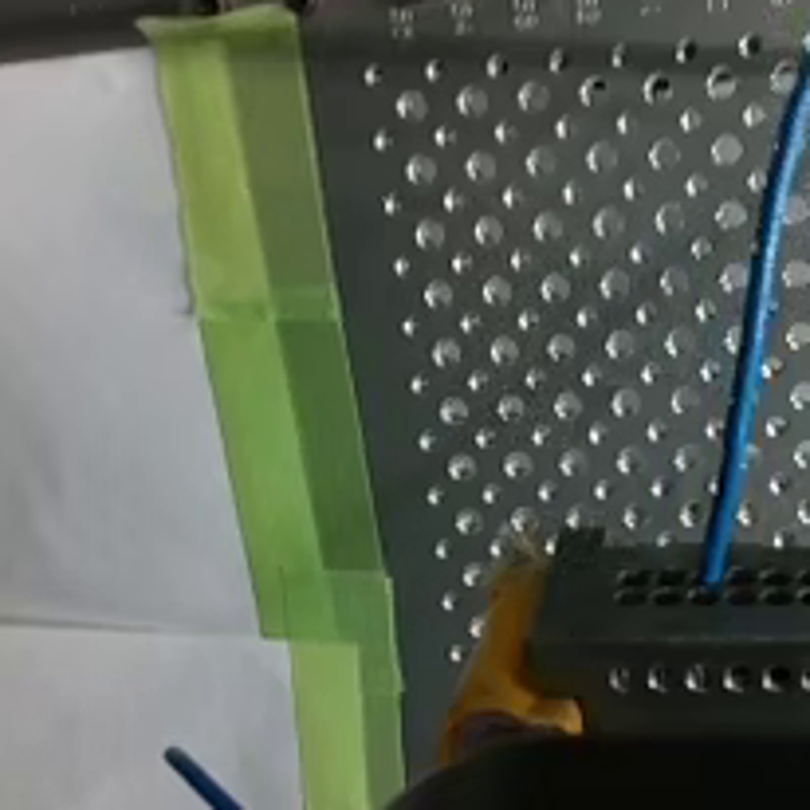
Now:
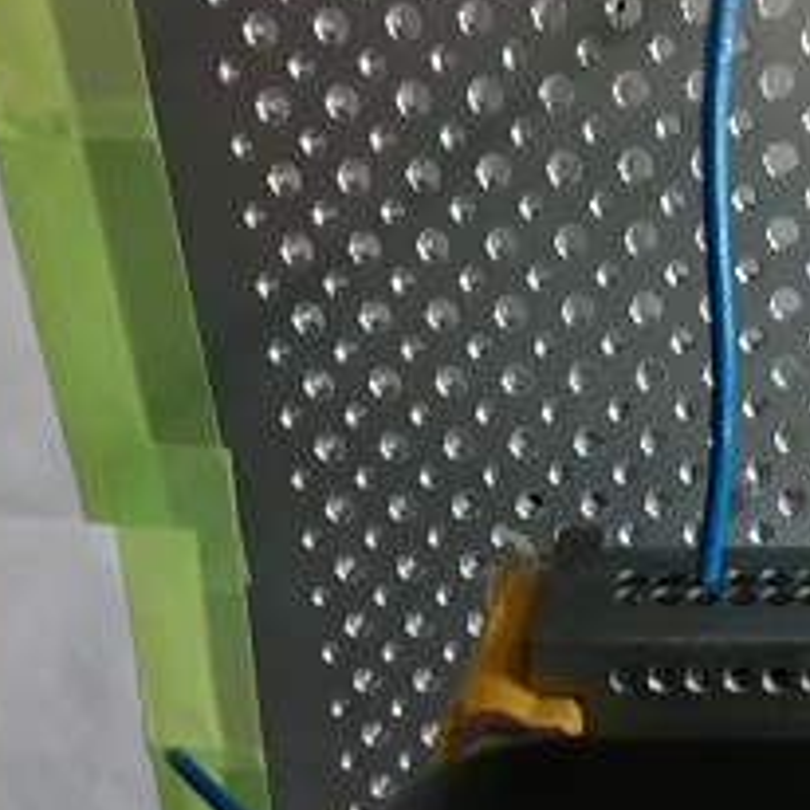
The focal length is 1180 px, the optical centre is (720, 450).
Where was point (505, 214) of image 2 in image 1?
[629, 379]
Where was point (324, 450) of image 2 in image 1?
[471, 577]
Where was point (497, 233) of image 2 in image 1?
[622, 395]
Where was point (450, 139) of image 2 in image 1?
[585, 319]
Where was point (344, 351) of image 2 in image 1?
[491, 494]
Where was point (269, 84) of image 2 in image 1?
[436, 277]
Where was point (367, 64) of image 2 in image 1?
[517, 260]
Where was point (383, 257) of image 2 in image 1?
[526, 416]
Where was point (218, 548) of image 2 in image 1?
[376, 662]
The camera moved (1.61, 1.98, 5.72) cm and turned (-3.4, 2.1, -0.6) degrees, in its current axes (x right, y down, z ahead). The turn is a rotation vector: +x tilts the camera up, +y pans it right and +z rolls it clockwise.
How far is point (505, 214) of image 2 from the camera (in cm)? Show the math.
Match in image 1: (629, 379)
Lens distortion: small
Corrected for the turn = (629, 379) rotated by (3.4, -2.1, 0.6) degrees = (586, 307)
Disparity in y = 307 − 214 = 93 px
Pixels from centre = 307 − 450 = -143 px
Depth = (focal length × move down − pixels from centre × move ahead) ÷ disparity = (1180 × 1.98 − (-143) × 5.72) ÷ 93 = (2336.4 − (-817.96)) ÷ 93 = 3154.36 ÷ 93 = 33.9 cm
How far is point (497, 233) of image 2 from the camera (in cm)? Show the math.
Match in image 1: (622, 395)
Lens distortion: small
Corrected for the turn = (622, 395) rotated by (3.4, -2.1, 0.6) degrees = (579, 323)
Disparity in y = 323 − 233 = 90 px
Pixels from centre = 323 − 450 = -127 px
Depth = (focal length × move down − pixels from centre × move ahead) ÷ disparity = (1180 × 1.98 − (-127) × 5.72) ÷ 90 = (2336.4 − (-726.44)) ÷ 90 = 3062.84 ÷ 90 = 34.0 cm
